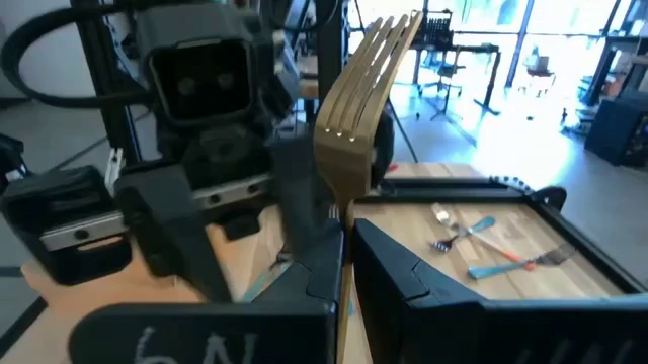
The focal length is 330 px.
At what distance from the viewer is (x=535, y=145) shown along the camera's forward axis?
3268mm

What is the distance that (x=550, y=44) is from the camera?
12.342ft

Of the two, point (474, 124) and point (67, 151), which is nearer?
point (67, 151)

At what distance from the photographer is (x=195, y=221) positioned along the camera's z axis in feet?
0.430

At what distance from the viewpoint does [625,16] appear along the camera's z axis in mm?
3364

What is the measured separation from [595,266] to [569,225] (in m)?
0.081

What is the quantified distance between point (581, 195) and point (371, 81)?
2.965 m

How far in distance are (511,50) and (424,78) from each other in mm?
1021

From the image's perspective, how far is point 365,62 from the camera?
10.4cm

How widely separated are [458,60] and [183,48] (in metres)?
4.434

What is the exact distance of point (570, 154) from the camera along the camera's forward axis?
3073 millimetres

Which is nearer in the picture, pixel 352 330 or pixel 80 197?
pixel 80 197

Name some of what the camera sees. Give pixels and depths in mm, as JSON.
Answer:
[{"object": "gold fork", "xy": [356, 111], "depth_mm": 95}]

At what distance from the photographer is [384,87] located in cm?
9.6

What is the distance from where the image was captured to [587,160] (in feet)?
9.704

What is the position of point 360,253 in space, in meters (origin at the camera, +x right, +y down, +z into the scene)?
(0.010, 0.020, 0.090)

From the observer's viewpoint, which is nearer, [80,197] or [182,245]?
[182,245]

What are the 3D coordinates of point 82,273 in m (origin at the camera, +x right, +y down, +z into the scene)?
(-0.117, 0.046, 0.159)
